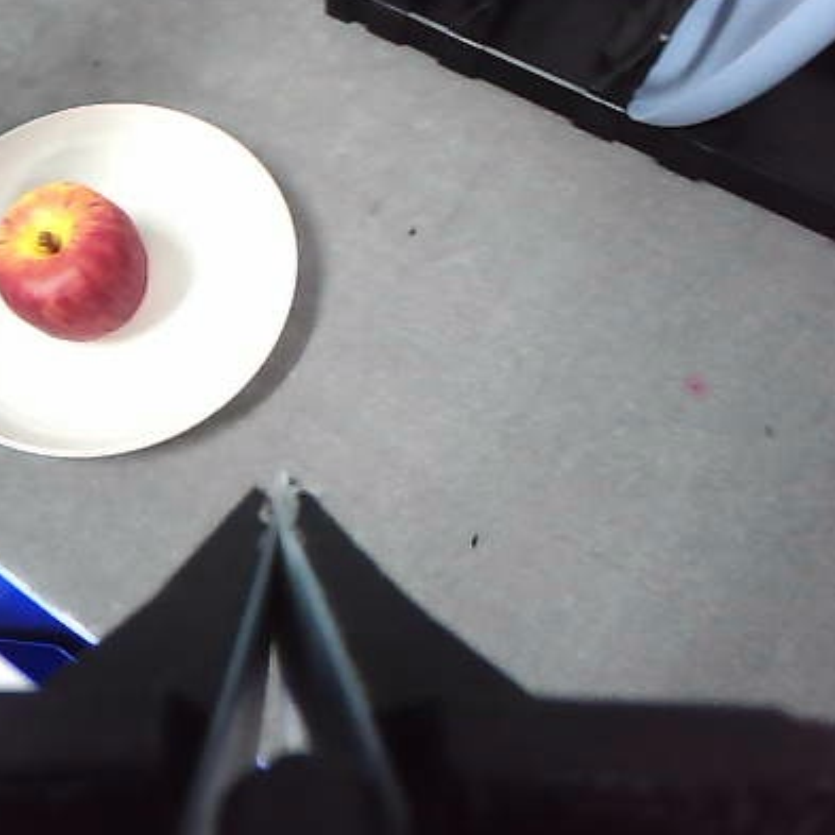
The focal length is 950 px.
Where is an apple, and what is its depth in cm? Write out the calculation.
Position in the image: (66, 258)
Opposite edges: (3, 221), (140, 303)
Span in pixels = √((140 − 3)² + (303 − 221)²) = 160 px
Real span ≈ 7.3 cm
Distance = focal length × real span ÷ span in pixels = 950 × 7.3 ÷ 160 = 43.3 cm
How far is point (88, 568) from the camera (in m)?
0.44
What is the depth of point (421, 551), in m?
0.44
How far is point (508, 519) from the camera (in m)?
0.44
